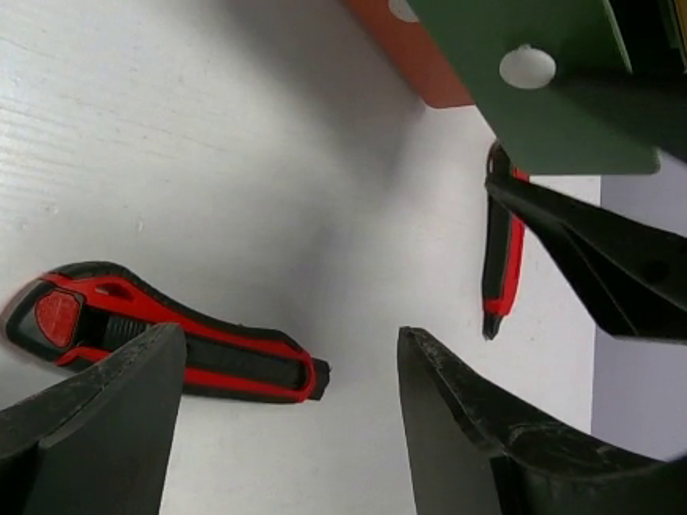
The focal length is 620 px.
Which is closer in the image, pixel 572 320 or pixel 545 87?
pixel 545 87

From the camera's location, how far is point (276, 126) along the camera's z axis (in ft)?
0.969

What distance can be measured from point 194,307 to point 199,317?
0.75 inches

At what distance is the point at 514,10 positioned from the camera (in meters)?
0.232

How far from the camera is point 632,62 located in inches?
12.58

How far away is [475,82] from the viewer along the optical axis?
27.5 centimetres

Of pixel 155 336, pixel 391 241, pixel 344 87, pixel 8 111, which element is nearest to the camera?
pixel 155 336

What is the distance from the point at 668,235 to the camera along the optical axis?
193 mm

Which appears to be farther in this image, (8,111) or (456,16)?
(456,16)

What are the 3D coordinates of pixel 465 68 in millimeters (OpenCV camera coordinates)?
(52, -81, 269)

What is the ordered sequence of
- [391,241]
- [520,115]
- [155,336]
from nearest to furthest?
[155,336], [520,115], [391,241]

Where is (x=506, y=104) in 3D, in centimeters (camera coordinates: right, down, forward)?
(7.2, -6.8, 28.0)

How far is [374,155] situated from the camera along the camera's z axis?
36.0 cm

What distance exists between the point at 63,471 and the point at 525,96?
24.4 cm

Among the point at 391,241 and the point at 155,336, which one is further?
the point at 391,241

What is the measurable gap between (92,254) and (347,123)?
0.551 feet

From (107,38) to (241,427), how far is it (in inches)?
6.80

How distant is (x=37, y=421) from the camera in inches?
3.34

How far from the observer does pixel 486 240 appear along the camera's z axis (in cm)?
48.0

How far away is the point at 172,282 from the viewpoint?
24.8 centimetres

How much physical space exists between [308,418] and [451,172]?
8.14 inches

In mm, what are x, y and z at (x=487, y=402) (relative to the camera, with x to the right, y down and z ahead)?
(22, 22, 96)

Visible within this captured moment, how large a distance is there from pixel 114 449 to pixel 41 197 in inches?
5.35
